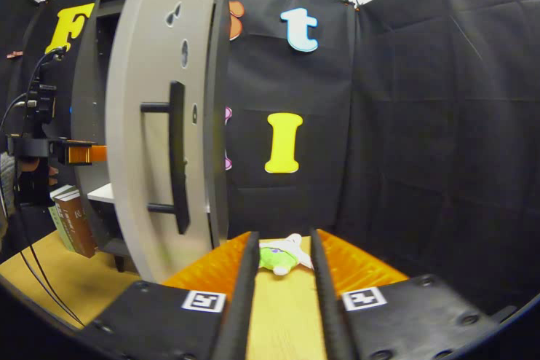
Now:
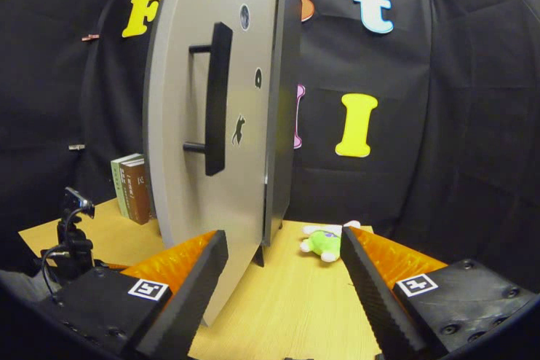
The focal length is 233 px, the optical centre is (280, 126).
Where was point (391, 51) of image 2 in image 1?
[314, 69]
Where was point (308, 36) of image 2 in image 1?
[235, 57]
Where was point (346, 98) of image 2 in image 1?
[272, 118]
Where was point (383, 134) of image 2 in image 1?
[309, 149]
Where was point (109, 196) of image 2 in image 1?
[48, 230]
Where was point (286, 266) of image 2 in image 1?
hidden
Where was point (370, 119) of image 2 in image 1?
[297, 136]
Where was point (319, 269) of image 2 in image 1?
[275, 282]
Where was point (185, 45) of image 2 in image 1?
[136, 102]
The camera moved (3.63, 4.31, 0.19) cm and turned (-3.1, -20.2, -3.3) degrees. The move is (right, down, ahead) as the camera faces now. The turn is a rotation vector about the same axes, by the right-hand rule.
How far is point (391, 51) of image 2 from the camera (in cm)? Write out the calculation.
In image 1: (314, 69)
Lens distortion: too large to triangulate
Estimated depth: about 90.5 cm
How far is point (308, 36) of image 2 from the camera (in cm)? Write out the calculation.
In image 1: (235, 57)
Lens distortion: too large to triangulate
Estimated depth: about 92.8 cm
